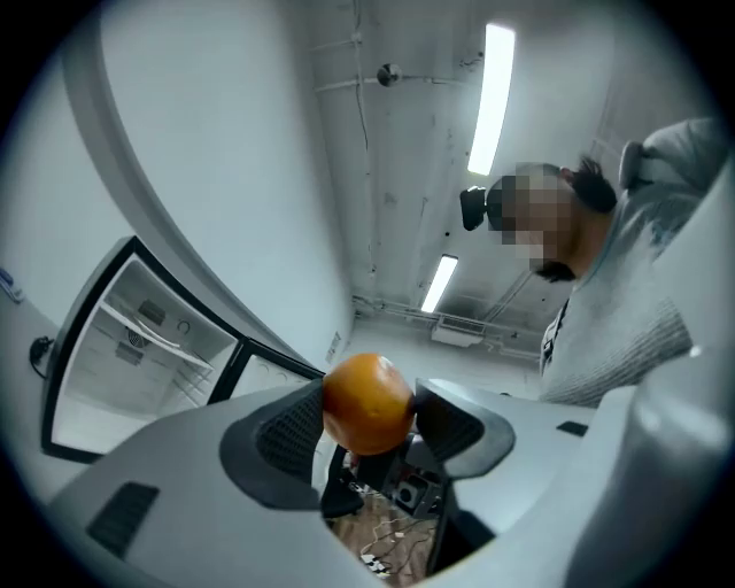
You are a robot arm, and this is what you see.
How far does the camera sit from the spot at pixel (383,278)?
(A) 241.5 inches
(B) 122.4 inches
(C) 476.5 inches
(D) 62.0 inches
(B)
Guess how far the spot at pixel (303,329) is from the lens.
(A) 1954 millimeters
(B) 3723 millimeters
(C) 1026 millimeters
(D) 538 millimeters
(A)
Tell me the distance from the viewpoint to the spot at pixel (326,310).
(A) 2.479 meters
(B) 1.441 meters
(A)
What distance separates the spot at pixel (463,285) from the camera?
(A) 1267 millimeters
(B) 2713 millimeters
(B)
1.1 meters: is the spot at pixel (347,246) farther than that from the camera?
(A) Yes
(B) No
(A)
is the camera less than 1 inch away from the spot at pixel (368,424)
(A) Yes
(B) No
(B)
